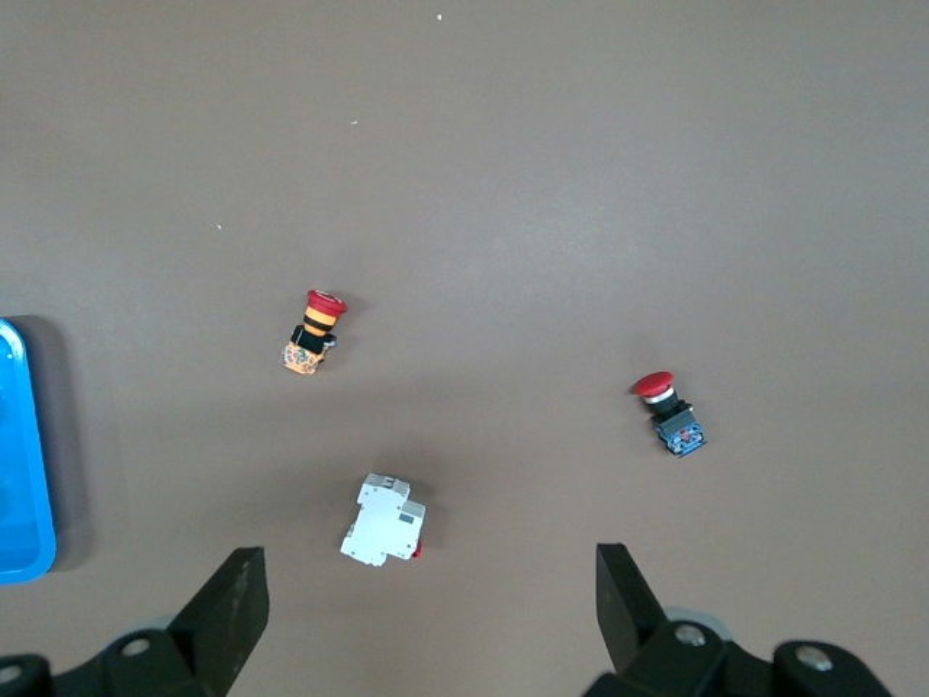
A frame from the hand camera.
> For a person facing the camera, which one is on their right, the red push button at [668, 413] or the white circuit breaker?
the white circuit breaker
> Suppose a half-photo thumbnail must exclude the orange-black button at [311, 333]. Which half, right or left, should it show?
right
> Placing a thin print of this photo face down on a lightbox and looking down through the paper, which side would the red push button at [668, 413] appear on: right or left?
left
